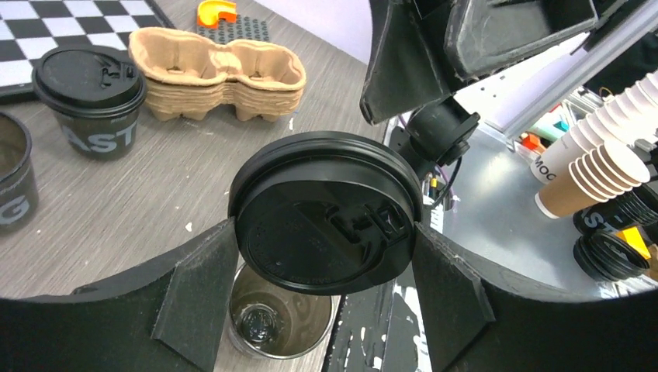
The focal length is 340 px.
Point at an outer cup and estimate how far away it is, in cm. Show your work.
Location: (565, 150)
Endpoints: (537, 179), (576, 142)
Span in pixels = sqrt((576 - 537)^2 + (179 - 142)^2) = 54 px
Actual span ≈ 10.7 cm
Distance from the camera = focal length * actual span / span in pixels = 340 * 10.7 / 54 = 67.4 cm
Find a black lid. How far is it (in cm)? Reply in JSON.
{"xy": [88, 79], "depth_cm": 30.7}
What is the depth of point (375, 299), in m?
0.413
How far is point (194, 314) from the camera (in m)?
0.098
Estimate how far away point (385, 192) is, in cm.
12.6
